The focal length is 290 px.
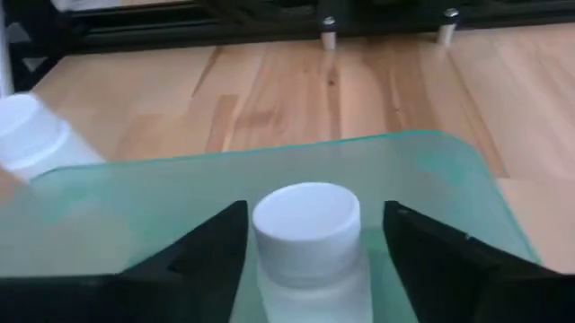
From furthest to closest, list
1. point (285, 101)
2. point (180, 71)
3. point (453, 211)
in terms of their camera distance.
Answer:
point (180, 71) → point (285, 101) → point (453, 211)

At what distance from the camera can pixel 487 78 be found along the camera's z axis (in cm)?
23.2

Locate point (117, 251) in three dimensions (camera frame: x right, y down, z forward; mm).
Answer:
(-104, 53, 171)

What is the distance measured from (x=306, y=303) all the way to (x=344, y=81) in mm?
197

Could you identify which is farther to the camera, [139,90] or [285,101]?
[139,90]

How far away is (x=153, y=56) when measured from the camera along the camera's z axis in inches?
12.31

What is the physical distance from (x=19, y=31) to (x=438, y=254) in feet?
1.45

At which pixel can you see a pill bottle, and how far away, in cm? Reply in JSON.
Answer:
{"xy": [306, 235], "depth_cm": 8.8}

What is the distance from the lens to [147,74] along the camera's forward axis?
0.29 m

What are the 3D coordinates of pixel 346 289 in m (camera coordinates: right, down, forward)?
(0.017, 0.042, 0.096)

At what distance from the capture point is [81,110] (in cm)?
26.6

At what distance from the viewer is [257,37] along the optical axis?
299 mm

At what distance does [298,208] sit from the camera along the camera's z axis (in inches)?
3.93

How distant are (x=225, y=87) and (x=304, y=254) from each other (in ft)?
0.69

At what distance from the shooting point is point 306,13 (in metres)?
0.29

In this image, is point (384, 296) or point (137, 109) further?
point (137, 109)

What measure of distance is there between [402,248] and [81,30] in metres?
0.40

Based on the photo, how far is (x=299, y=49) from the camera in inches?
11.33
